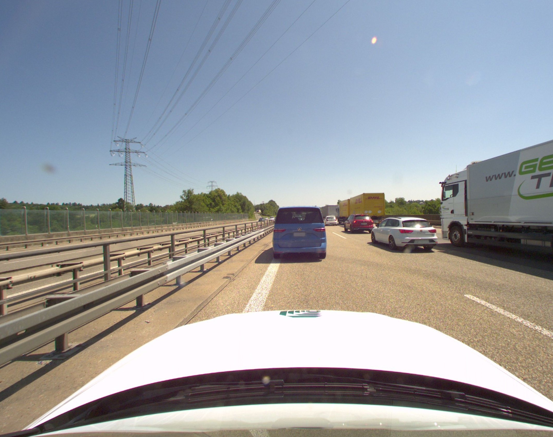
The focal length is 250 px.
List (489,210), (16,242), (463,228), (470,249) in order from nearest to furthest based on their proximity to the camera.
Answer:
(489,210) → (470,249) → (463,228) → (16,242)

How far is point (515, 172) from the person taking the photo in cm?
783

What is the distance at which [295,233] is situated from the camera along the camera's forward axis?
850 centimetres

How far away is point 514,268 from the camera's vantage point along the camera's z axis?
6.36 meters

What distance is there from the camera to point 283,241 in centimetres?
851

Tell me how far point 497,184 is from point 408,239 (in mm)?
3695

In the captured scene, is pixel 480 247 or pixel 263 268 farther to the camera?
pixel 480 247

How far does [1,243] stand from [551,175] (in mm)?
32453

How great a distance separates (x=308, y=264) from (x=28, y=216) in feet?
93.1

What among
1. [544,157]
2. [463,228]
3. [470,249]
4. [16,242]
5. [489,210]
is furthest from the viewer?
[16,242]

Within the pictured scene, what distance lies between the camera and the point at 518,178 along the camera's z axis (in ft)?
25.5

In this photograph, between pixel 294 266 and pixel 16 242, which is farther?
pixel 16 242

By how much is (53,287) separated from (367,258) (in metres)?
8.96

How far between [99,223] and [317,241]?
1296 inches

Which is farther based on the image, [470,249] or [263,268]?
[470,249]

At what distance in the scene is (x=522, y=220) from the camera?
761cm

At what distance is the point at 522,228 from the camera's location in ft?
27.8

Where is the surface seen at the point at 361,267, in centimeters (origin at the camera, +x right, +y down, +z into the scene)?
(244, 139, 700)

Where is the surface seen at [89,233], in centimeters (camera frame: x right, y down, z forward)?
(-2127, 171, 3070)

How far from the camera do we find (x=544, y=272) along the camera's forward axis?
19.4 ft

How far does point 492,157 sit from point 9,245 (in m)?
31.9

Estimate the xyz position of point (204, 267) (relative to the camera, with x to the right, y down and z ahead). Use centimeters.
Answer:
(-195, 132, 714)

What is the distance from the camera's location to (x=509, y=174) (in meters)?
8.09
